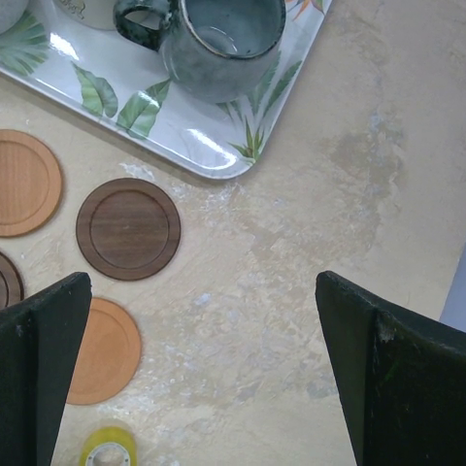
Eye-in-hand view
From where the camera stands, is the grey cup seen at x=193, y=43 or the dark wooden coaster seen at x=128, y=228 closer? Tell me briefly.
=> Should be the grey cup.
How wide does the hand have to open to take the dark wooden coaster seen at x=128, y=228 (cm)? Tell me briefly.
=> About 8.9 cm.
